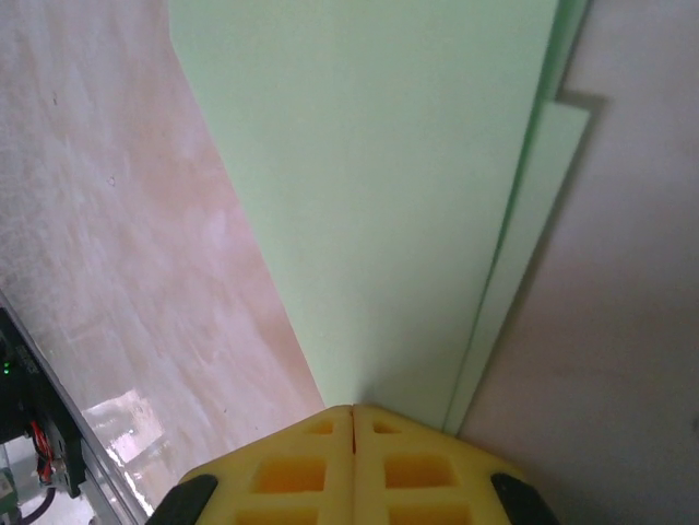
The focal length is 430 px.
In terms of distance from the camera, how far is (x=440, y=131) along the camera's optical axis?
0.219 feet

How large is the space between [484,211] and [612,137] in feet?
0.06

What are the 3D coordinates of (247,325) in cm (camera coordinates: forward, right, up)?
(11.7, -2.8, -1.6)

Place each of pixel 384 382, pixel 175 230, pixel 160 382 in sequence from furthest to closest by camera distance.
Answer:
pixel 160 382
pixel 175 230
pixel 384 382

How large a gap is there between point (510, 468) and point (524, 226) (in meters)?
0.04

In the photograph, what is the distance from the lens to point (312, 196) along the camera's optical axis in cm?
8.9

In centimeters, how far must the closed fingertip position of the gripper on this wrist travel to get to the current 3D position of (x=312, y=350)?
2.0

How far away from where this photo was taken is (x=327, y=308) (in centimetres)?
9.3

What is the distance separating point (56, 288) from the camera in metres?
0.25

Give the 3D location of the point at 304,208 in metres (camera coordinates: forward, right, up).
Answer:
(0.091, -0.010, 0.012)

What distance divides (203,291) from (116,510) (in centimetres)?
22.6

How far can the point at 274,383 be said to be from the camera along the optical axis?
114 mm

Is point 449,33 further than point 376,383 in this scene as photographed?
No

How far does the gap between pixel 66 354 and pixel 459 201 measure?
28.8 centimetres

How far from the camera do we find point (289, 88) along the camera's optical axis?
86 mm

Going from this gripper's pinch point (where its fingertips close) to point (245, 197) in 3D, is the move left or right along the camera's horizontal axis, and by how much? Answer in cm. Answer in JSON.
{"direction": "left", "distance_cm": 2.6}

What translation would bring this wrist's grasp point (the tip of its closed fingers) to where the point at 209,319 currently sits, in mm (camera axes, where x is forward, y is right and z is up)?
(37, -43, 19)

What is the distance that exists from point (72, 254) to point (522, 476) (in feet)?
0.73

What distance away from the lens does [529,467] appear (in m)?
0.07

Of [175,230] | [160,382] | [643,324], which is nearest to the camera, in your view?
[643,324]

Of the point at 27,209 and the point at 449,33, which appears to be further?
the point at 27,209

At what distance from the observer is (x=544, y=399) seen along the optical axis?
6.5 cm

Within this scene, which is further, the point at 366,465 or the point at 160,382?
the point at 160,382

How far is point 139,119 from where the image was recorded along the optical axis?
13.3 cm

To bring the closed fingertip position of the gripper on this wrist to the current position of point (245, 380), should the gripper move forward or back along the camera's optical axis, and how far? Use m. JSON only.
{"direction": "forward", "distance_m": 0.031}

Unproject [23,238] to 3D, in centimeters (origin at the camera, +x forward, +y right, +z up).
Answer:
(27.6, -21.2, 1.8)

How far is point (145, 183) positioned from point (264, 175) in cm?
6.3
